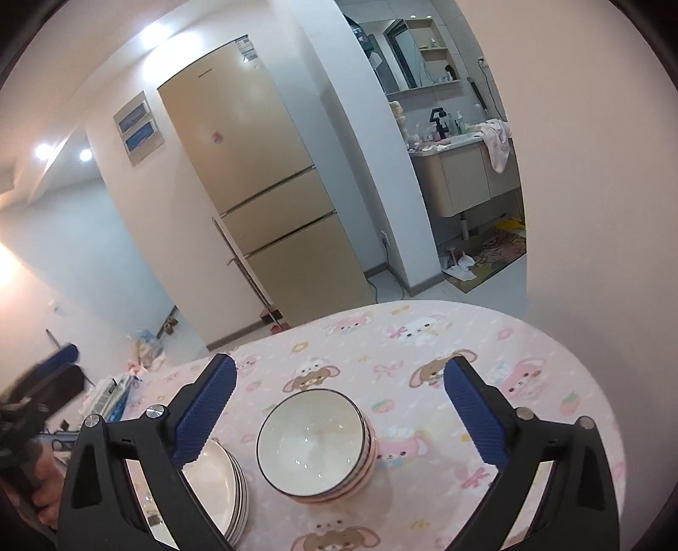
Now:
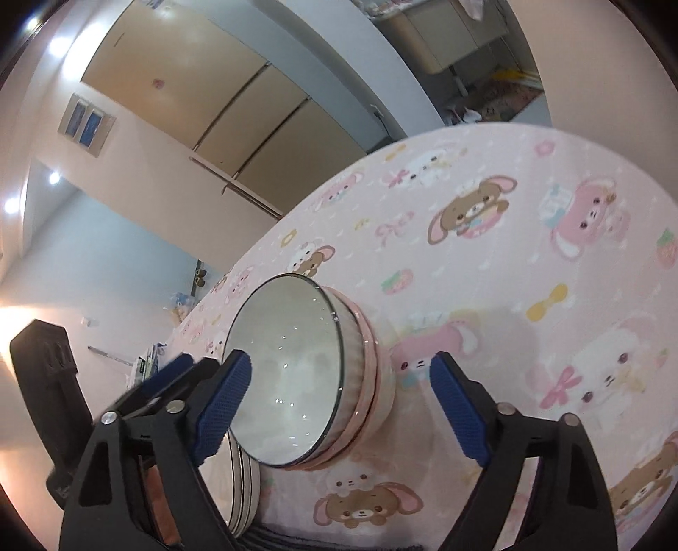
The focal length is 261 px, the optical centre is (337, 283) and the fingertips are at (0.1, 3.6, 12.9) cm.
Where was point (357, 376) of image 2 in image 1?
[366, 454]
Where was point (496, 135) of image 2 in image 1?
[476, 317]
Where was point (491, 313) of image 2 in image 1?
[439, 434]
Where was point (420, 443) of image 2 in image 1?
[382, 504]
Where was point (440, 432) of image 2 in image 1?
[397, 498]
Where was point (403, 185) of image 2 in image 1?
[400, 339]
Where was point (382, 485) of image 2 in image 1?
[352, 527]
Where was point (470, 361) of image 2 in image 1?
[421, 459]
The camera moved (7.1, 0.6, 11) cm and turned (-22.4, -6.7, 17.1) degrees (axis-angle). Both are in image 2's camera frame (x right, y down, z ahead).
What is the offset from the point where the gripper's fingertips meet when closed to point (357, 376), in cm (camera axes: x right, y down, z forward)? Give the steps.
In image 1: (366, 454)
Lens distortion: too large to triangulate
Estimated depth ~ 11.4 cm
Right of the camera ~ 0.9 cm
Down from the camera ~ 4.3 cm
Offset = (right, down, depth) - fingertips = (0.9, 4.3, 11.4) - (0.1, 3.6, 12.9) = (0.8, 0.7, -1.5) cm
Would the fingertips close on that exact spot? yes
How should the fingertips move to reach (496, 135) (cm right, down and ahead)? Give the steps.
In image 1: (476, 317)
Lens distortion: too large to triangulate
Estimated depth ~ 20.5 cm
Right of the camera ~ 16.9 cm
Down from the camera ~ -15.6 cm
Offset = (right, down, depth) - fingertips = (16.9, -15.6, 20.5) - (0.1, 3.6, 12.9) = (16.8, -19.2, 7.6) cm
Would the fingertips close on that exact spot? no
